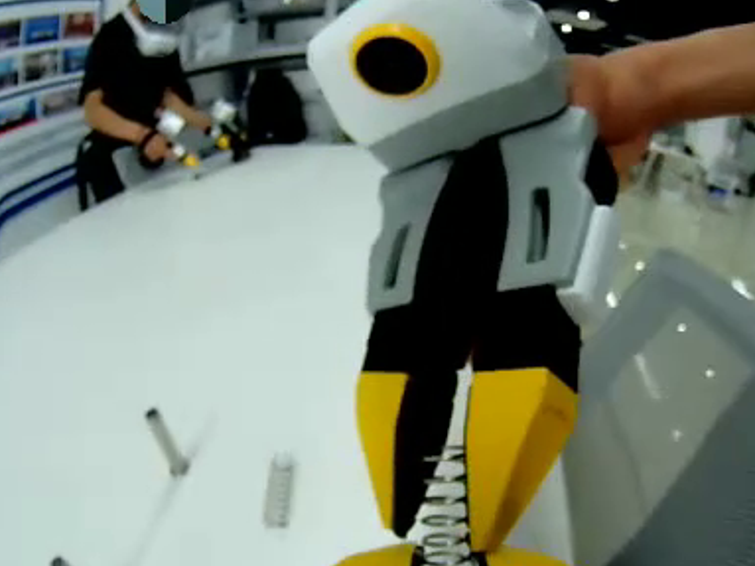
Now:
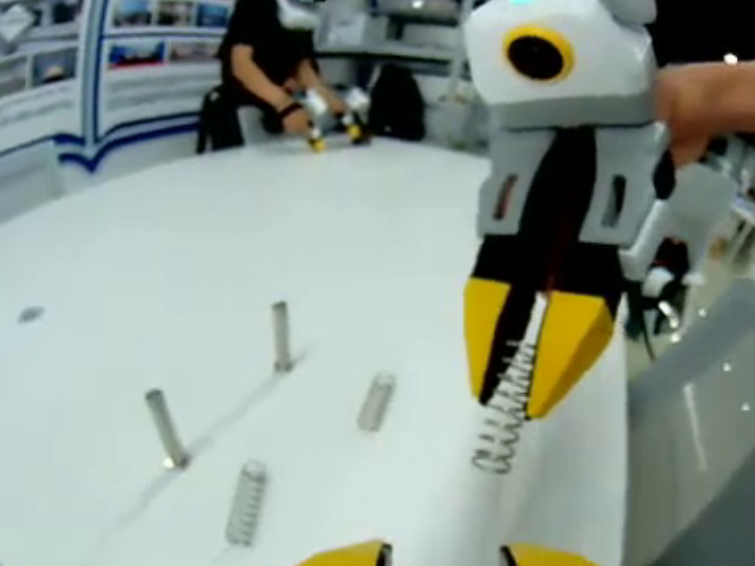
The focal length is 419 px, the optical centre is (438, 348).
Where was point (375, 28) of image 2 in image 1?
[245, 34]
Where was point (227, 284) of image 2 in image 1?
[113, 375]
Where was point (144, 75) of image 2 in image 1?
[21, 138]
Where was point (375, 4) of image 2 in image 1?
[242, 10]
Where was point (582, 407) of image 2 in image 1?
hidden
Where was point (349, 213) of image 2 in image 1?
[230, 249]
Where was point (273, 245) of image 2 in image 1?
[154, 312]
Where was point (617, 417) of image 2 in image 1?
hidden
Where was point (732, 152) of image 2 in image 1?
hidden
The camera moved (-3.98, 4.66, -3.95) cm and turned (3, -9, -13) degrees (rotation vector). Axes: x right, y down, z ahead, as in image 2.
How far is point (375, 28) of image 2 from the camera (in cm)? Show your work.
Match in image 1: (245, 34)
Lens distortion: too large to triangulate
Depth ~ 224.5 cm
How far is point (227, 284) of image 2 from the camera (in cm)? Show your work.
Match in image 1: (113, 375)
Lens distortion: too large to triangulate
Depth ~ 41.2 cm
